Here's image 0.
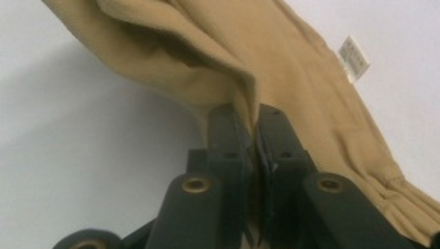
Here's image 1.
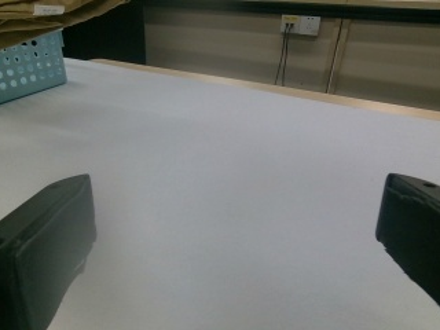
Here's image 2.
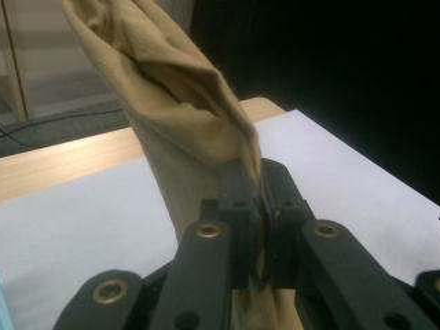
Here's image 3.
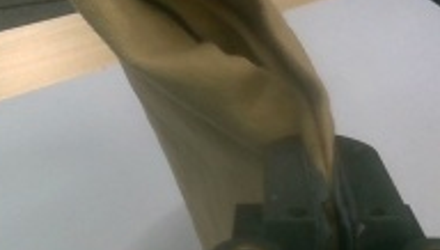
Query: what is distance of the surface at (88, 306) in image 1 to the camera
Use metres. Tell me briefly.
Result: Close to 0.16 meters.
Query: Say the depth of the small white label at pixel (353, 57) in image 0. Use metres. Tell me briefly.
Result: 0.26 meters or so.
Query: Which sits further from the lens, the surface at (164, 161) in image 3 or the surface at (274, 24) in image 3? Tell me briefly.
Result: The surface at (164, 161) in image 3 is farther.
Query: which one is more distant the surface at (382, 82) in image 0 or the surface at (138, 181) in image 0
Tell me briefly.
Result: The surface at (382, 82) in image 0 is deeper.
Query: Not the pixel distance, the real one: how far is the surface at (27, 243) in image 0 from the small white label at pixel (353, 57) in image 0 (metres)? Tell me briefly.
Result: About 0.24 meters.
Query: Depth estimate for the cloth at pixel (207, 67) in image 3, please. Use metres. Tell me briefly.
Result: The cloth at pixel (207, 67) in image 3 sits about 0.10 meters away.
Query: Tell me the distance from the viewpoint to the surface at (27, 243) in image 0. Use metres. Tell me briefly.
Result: Somewhere near 0.13 meters.
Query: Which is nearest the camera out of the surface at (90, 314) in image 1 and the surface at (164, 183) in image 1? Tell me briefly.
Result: It looks like the surface at (90, 314) in image 1 is nearer.
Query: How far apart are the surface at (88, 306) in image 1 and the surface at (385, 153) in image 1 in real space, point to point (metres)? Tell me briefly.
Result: Close to 0.29 meters.
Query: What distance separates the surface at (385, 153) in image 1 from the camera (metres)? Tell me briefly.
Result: Somewhere near 0.31 meters.
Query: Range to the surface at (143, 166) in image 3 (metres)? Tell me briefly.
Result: 0.34 meters, roughly.
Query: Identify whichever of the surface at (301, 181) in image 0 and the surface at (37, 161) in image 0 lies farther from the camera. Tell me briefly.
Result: The surface at (37, 161) in image 0 is farther.
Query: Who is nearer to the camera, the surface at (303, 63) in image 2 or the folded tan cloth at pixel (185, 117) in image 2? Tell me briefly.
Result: That would be the folded tan cloth at pixel (185, 117) in image 2.
